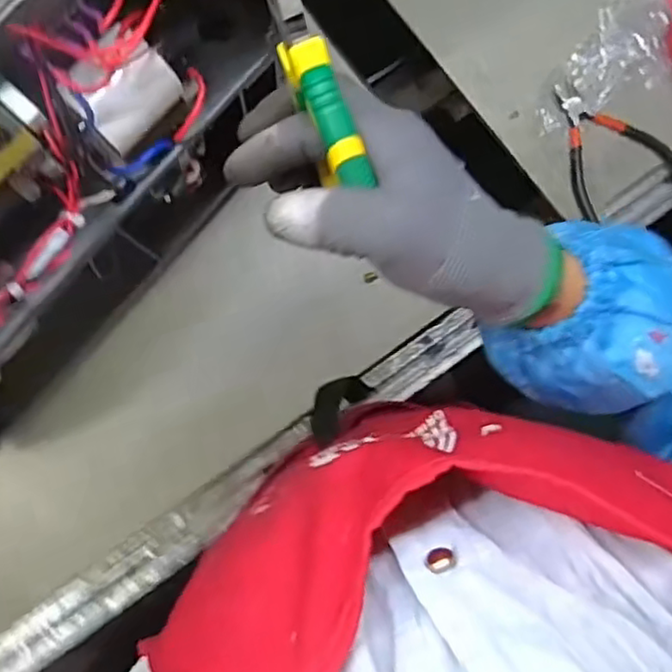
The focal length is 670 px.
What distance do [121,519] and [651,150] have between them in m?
0.658

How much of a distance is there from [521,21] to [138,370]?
0.547m

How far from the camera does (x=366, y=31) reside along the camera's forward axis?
0.763m

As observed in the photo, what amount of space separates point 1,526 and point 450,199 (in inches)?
23.22

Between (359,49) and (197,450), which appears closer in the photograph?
(197,450)

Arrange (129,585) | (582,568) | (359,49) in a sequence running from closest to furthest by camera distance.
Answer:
(582,568) → (129,585) → (359,49)

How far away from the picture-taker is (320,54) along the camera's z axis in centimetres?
26.0

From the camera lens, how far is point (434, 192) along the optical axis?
0.890 ft

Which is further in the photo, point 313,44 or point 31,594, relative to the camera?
point 31,594

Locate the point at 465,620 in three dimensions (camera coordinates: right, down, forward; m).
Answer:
(0.038, 0.084, 0.222)

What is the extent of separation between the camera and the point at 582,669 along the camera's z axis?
0.200m

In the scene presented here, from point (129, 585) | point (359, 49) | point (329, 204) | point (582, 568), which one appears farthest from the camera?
point (359, 49)

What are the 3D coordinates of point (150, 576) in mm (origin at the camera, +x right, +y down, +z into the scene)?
(-177, 220, 660)

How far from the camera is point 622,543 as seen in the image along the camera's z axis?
0.251m

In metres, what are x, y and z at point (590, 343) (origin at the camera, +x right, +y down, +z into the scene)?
(0.116, 0.001, 0.320)

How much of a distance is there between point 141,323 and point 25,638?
308 mm

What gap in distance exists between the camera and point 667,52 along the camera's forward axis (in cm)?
69.9

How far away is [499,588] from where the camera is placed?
9.24 inches

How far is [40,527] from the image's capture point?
2.199ft

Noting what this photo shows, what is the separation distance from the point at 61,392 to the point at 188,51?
36.9cm

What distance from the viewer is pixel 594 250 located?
1.061 ft

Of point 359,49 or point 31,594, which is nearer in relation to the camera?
point 31,594

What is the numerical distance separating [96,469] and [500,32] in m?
0.618
